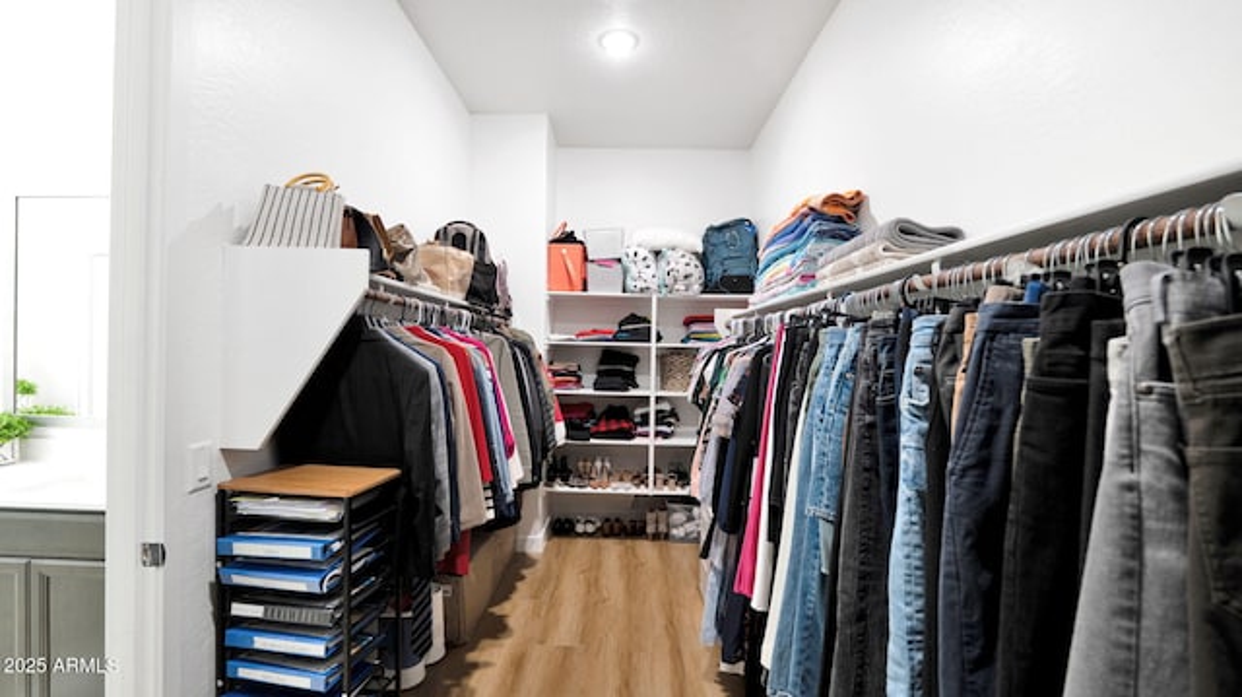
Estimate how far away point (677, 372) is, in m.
3.676
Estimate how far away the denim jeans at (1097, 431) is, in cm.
49.8
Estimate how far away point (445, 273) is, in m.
2.283
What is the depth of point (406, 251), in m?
1.895
